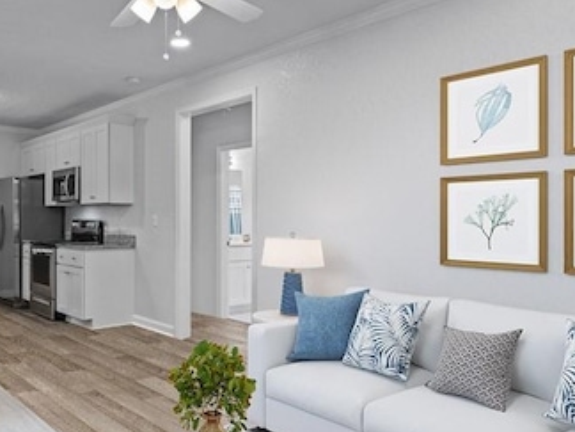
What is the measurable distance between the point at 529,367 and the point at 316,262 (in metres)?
1.48

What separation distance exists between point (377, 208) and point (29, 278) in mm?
4852

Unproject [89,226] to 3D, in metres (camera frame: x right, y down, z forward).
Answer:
(-2.50, 0.14, 6.81)

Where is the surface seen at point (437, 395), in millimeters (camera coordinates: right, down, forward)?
(662, 824, 2795)

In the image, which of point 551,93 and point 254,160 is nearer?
point 551,93

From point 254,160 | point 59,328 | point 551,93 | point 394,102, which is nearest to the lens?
point 551,93

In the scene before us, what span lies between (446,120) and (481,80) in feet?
0.93

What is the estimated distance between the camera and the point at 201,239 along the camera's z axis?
6961 mm

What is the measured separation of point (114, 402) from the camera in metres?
3.65

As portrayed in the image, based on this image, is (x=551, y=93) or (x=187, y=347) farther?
(x=187, y=347)

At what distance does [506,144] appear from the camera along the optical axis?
3.39m

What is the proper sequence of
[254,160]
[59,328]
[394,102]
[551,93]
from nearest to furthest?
1. [551,93]
2. [394,102]
3. [254,160]
4. [59,328]

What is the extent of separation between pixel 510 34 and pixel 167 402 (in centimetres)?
303

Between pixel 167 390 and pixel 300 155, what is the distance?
2.01m

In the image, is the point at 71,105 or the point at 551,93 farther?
the point at 71,105

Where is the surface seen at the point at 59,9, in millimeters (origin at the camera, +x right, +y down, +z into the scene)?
(-1507, -1369, 3507)

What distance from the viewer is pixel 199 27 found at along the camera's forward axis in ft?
13.4

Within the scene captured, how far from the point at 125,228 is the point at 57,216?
4.87ft

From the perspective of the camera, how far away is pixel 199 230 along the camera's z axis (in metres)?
6.96

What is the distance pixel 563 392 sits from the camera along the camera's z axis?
2533 millimetres

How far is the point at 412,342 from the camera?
10.2 feet

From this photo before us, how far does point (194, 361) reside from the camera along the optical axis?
6.23 feet

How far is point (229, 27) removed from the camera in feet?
13.5
